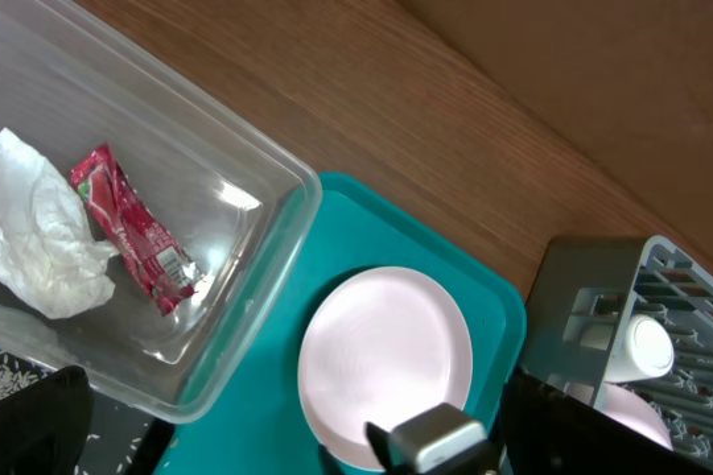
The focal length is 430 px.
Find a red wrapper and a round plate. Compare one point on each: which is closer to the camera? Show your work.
Red wrapper: at (160, 265), depth ≈ 32.1 cm
Round plate: at (386, 351), depth ≈ 41.7 cm
Depths: 32.1 < 41.7
Closer: red wrapper
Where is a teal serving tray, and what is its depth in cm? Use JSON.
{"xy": [251, 437], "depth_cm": 36.9}
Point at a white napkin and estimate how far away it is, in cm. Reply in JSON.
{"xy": [13, 230], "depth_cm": 28.5}
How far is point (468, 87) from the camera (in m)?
0.478
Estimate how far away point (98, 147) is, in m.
0.342
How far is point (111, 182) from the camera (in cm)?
31.9
